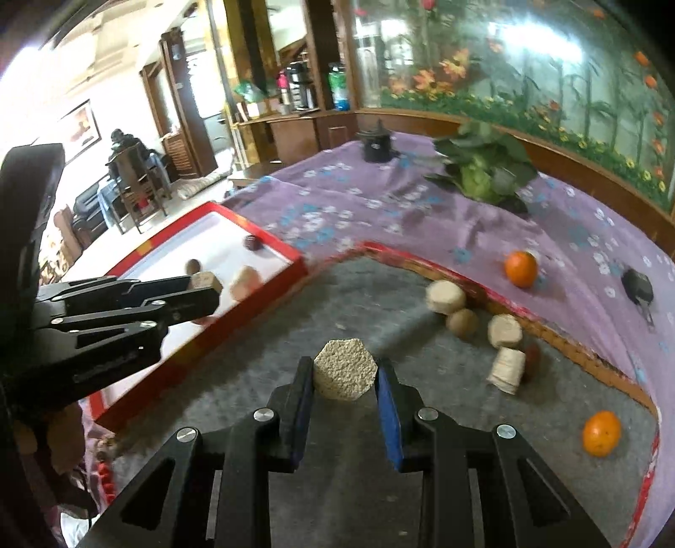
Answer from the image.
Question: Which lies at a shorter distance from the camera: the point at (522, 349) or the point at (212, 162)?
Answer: point at (522, 349)

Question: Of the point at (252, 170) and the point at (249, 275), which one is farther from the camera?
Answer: point at (252, 170)

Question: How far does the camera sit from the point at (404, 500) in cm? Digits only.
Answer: 11

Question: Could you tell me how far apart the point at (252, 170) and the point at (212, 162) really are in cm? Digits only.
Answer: 233

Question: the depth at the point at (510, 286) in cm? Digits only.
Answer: 21

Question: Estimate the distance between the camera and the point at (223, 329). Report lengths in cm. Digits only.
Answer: 20

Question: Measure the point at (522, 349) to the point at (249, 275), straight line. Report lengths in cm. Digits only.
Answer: 24

